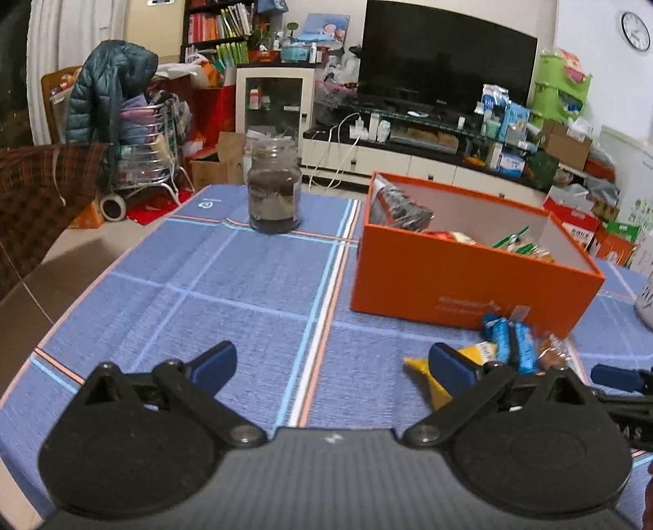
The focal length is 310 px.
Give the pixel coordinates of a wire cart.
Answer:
(147, 162)

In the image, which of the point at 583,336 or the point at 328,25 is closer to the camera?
the point at 583,336

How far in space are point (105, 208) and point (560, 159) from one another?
2409 millimetres

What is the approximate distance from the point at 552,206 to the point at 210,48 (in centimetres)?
231.2

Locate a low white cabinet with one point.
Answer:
[408, 162]

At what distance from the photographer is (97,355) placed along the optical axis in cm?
22.5

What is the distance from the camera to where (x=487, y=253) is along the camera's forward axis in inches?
9.84

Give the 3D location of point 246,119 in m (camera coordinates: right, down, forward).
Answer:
(-0.540, -0.904, 1.596)

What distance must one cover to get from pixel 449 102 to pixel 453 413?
182.9 cm

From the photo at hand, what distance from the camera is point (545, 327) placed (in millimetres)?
292

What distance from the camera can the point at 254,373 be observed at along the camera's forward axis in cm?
24.6

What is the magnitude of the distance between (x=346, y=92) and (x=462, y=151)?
703 mm

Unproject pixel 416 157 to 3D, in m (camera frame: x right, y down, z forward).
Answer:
(0.394, -0.564, 1.406)

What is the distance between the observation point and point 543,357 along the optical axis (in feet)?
0.84

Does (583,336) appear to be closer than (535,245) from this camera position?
Yes

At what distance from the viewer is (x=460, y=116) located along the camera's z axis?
1.41 meters

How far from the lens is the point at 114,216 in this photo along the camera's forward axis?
3.796 feet

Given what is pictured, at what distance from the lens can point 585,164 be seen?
4.134 feet

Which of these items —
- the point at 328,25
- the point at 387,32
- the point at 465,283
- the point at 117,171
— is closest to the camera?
the point at 465,283
